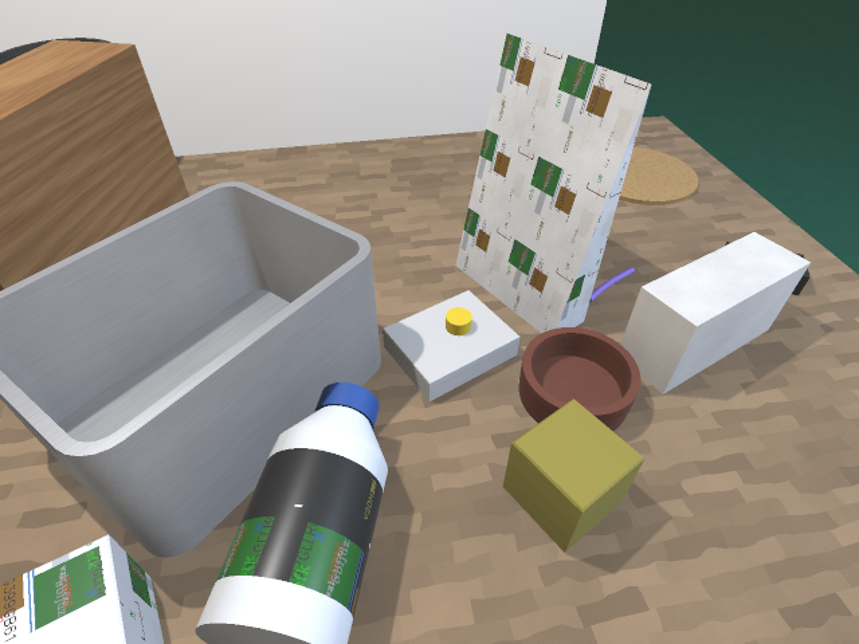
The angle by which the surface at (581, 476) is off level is 0°.
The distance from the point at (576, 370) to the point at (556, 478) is 103 millimeters.
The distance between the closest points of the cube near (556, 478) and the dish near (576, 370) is 5 millimeters.
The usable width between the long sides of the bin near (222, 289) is 107 millimeters.
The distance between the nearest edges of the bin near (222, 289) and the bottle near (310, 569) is 5 millimeters.
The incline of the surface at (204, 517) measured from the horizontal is 90°.
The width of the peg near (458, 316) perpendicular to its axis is 16 millimeters.
